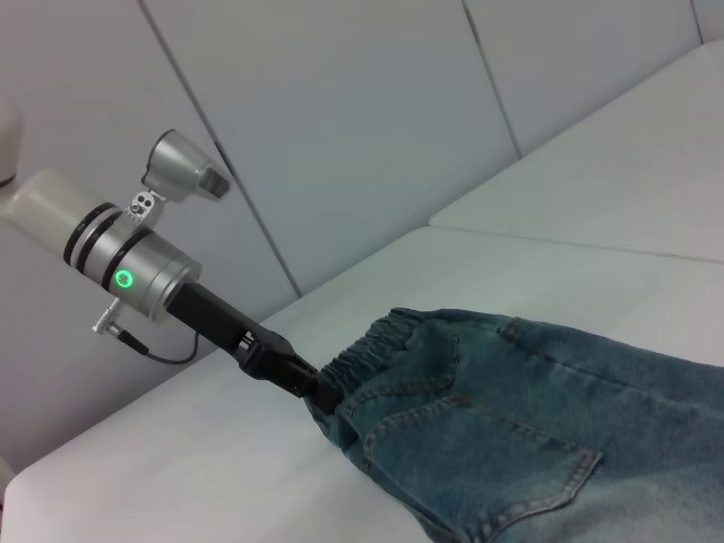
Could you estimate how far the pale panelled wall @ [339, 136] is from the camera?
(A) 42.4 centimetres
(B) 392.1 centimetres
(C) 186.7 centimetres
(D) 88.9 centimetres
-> (D)
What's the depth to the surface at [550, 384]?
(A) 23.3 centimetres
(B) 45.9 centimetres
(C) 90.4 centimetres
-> (B)
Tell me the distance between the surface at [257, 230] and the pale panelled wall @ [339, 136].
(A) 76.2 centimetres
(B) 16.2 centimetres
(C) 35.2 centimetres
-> (B)
